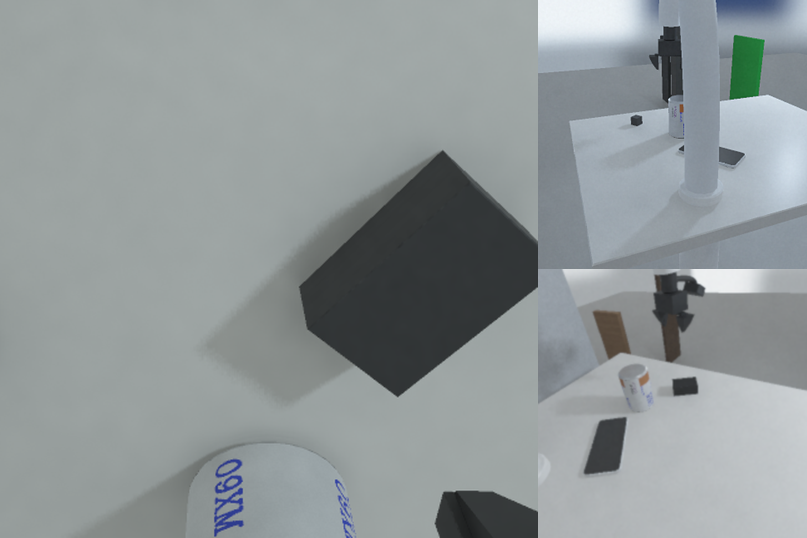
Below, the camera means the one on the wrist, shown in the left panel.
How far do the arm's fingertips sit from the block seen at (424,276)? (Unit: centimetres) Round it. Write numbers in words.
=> fifteen centimetres
